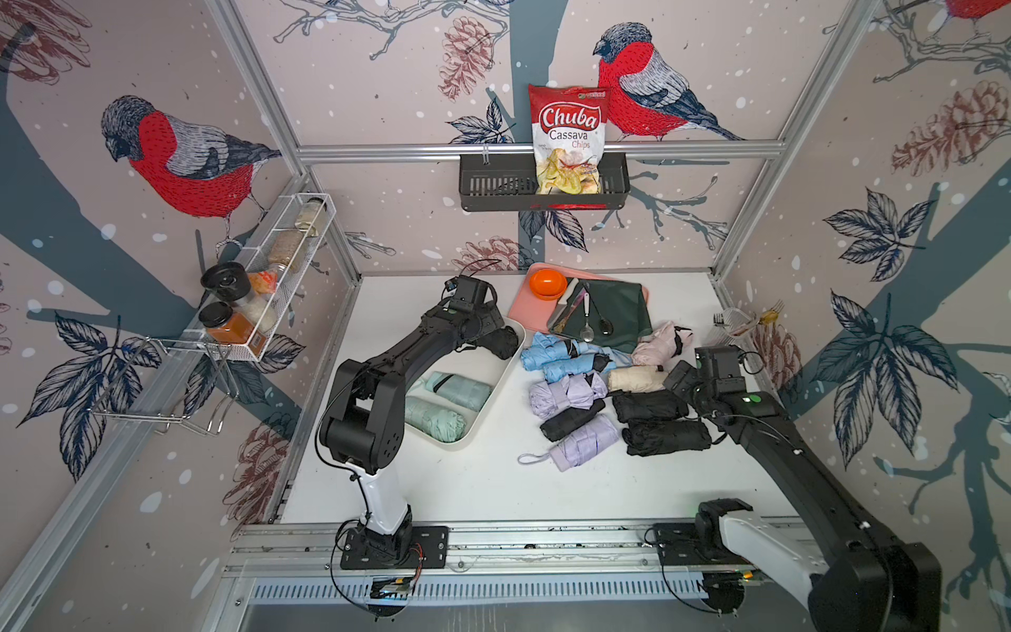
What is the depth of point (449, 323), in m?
0.664
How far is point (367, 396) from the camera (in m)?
0.541
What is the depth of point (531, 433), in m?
0.900
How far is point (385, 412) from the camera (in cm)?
48.7
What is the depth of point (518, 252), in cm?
123.5
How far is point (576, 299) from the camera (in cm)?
115.7
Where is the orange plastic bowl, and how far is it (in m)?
(545, 285), 1.145 m
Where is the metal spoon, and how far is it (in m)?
(586, 333), 1.078 m
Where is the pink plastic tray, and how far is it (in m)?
(535, 267), 1.238 m
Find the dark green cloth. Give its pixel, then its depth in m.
(615, 314), 1.105 m
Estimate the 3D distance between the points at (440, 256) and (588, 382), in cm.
63.2
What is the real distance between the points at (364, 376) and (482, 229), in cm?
73.3
